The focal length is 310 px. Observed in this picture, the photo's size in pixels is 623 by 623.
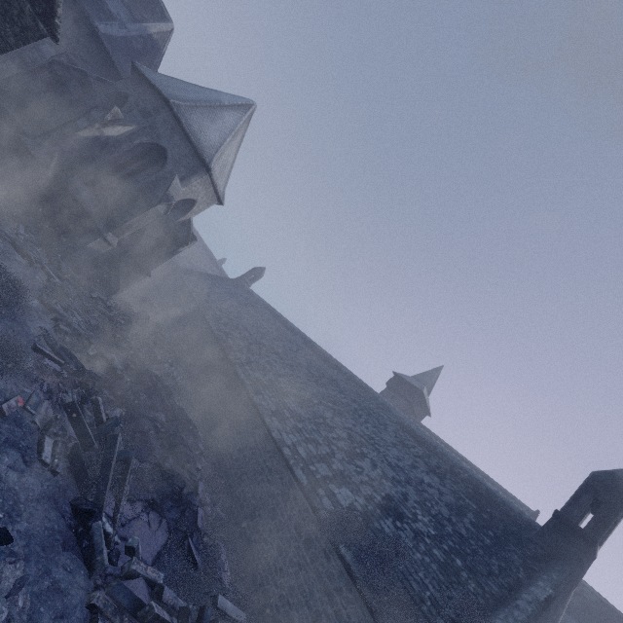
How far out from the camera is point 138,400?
948 centimetres

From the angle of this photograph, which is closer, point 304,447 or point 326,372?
point 304,447

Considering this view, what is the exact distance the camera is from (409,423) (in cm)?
1797

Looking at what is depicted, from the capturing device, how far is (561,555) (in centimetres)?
1095

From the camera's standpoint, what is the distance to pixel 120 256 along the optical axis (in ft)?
50.3

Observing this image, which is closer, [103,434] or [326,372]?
[103,434]

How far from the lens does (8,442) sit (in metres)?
5.32

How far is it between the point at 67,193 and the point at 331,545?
15763mm

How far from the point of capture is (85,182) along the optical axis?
1289 centimetres

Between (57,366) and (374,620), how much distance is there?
10.1 meters

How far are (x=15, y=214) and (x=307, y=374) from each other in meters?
16.0

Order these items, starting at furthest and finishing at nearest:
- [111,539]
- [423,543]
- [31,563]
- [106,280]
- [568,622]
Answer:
1. [568,622]
2. [106,280]
3. [423,543]
4. [111,539]
5. [31,563]

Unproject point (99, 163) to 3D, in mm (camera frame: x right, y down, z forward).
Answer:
(-8555, -5998, 12586)

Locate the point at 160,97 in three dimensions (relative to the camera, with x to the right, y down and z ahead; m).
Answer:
(-6.28, -8.86, 12.91)

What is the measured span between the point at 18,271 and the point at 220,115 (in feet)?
35.9

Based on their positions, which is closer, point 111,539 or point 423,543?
point 111,539

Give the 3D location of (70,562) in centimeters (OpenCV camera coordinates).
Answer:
(-382, 398, 494)

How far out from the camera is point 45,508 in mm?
5176

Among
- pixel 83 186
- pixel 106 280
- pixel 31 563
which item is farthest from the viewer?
pixel 106 280

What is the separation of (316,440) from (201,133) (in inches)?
580

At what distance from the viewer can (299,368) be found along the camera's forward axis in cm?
2106

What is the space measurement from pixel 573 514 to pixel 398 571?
8.01m

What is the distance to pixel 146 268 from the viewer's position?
1590cm
